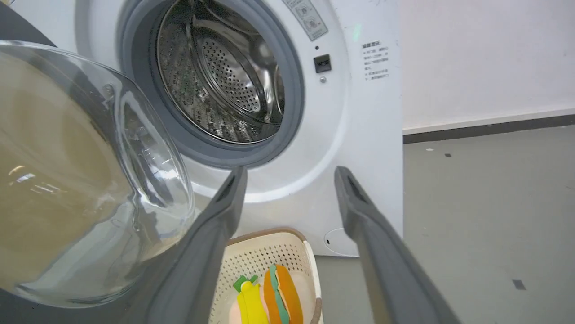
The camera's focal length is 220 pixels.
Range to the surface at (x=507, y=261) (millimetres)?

about 450 mm

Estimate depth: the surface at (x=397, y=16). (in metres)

about 0.24 m

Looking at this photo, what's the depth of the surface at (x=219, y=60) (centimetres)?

about 73 cm

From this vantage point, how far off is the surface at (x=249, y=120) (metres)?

about 0.82 m

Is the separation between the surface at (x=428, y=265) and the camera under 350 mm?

no

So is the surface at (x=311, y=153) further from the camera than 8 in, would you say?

yes

